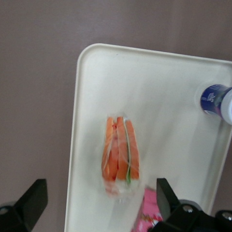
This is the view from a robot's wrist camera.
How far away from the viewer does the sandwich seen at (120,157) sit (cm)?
22.7 cm

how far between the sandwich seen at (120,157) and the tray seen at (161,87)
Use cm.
13.8 cm

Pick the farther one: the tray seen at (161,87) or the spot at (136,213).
The spot at (136,213)

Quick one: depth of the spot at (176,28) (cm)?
28.3 cm

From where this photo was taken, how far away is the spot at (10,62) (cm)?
29.1 cm

